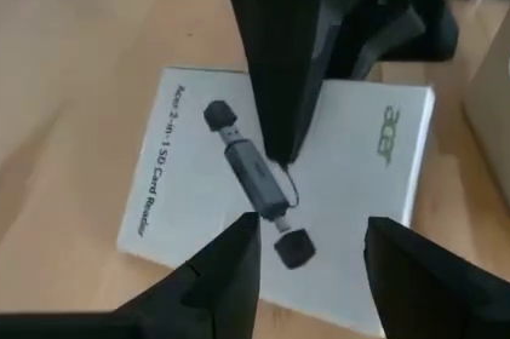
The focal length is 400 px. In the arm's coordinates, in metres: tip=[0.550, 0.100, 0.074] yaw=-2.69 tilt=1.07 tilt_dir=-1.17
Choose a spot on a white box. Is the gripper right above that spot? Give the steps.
White box: pixel (354, 170)
Going straight down, the gripper lands at: (304, 267)
Gap right in the image ≈ 0.015 m
Gap up in the image ≈ 0.024 m
Image right, in the arm's axes = (cos(yaw), sin(yaw)) = (cos(-2.69), sin(-2.69)) = (-0.900, -0.436)
Image up, in the arm's axes = (-sin(yaw), cos(yaw)) = (0.436, -0.900)
Move = gap right × image right + gap up × image up = 0.015 × (-0.900, -0.436) + 0.024 × (0.436, -0.900) = (-0.003, -0.028) m
Target = tip + move = (0.550, 0.100) + (-0.003, -0.028) = (0.547, 0.072) m
Length of the move = √((-0.003)² + (-0.028)²) = 0.028 m
Lined up (within 0.02 m)? 0.028 ≥ 0.02, so no
